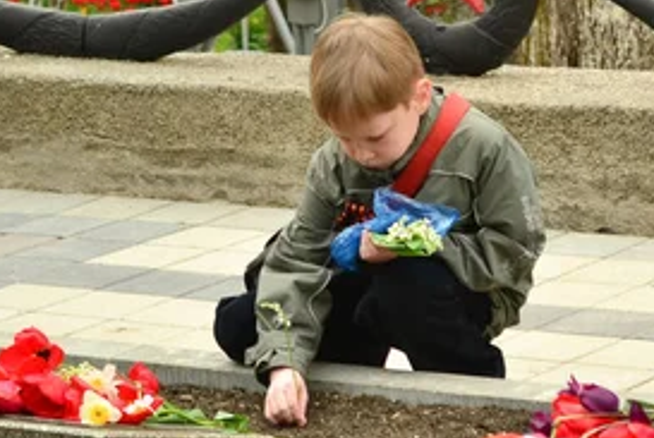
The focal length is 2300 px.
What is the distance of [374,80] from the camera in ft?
16.1

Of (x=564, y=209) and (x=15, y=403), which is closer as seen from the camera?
(x=15, y=403)

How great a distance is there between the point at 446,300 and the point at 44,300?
2.54 metres

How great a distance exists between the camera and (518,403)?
203 inches

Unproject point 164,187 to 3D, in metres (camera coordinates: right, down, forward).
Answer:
(-0.65, -0.12, 9.23)

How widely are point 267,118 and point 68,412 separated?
4.25 meters

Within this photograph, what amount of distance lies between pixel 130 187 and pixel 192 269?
4.56 feet

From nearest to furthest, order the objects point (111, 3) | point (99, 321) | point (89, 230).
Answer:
point (99, 321) → point (89, 230) → point (111, 3)

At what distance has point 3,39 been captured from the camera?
9.95 m

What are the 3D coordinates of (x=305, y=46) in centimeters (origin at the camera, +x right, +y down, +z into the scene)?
(-14, -110, 1473)

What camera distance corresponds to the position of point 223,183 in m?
9.09

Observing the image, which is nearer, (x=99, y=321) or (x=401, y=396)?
(x=401, y=396)

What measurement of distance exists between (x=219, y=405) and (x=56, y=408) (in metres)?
0.69

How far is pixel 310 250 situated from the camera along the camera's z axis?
536 centimetres

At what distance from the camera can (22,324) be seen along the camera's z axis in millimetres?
7191

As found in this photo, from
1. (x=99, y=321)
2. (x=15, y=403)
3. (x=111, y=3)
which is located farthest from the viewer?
(x=111, y=3)

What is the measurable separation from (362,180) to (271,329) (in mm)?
403

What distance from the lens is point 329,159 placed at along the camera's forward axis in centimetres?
538

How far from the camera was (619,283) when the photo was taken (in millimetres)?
7567

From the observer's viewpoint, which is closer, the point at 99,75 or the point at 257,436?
the point at 257,436

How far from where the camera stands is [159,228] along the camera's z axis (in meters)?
8.70

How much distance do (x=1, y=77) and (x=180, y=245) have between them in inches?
59.4

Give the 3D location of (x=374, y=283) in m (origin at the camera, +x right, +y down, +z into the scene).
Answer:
(0.11, 0.15, 5.34)
